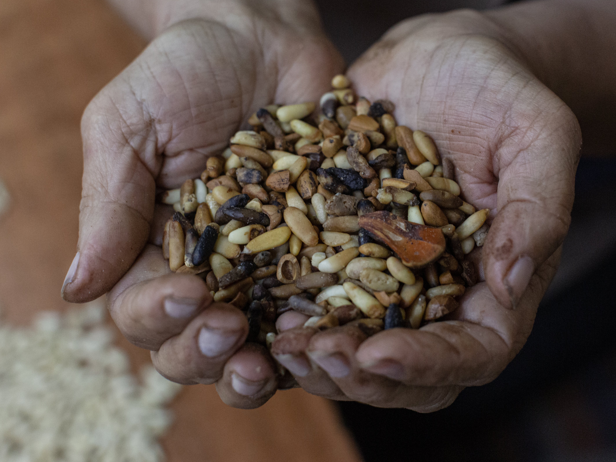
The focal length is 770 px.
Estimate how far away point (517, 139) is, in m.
0.248
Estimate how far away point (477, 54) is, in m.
0.271
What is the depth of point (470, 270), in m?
0.259
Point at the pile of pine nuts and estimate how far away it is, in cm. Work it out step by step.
Position in the image: (328, 220)
Endpoints: (162, 200), (486, 230)
Span in pixels = √((486 - 162)² + (230 - 200)²) = 325 px
Real span ≈ 11.5 cm
Depth = focal length × real span / span in pixels = 770 × 11.5 / 325 = 27.2 cm
